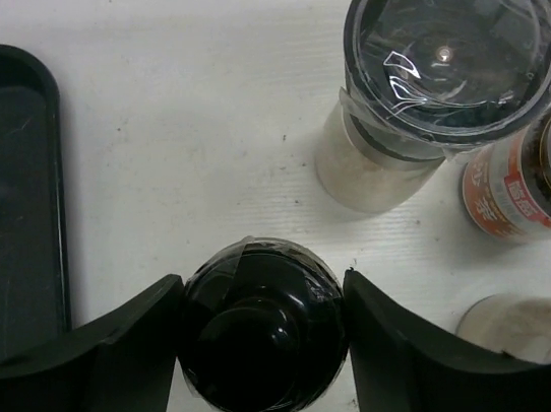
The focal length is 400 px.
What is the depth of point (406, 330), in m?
0.089
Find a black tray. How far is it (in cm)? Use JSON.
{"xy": [9, 307], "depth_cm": 23.7}
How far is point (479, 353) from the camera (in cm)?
7.4
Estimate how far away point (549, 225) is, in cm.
17.7
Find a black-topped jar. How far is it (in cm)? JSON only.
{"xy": [262, 344], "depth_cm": 10.0}
